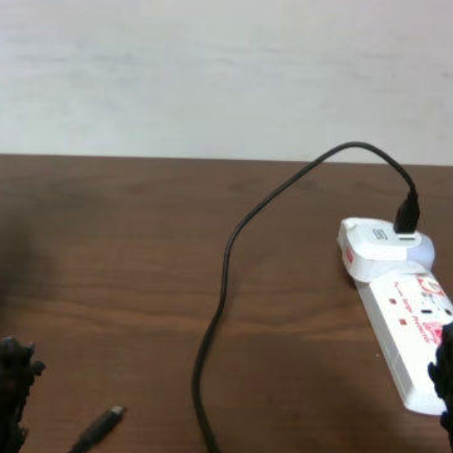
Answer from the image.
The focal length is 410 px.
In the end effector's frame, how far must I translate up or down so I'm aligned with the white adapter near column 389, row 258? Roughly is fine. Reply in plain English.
In the end effector's frame, the vertical correction needed to align with the white adapter near column 389, row 258 is 9 cm down.

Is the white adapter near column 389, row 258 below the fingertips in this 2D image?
No.

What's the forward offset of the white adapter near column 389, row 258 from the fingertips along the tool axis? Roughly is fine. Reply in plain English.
The axial distance from the jaws to the white adapter near column 389, row 258 is 21 cm.

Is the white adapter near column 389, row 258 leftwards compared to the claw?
No

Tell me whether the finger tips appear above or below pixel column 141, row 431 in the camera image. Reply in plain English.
The finger tips appear above pixel column 141, row 431 in the camera image.

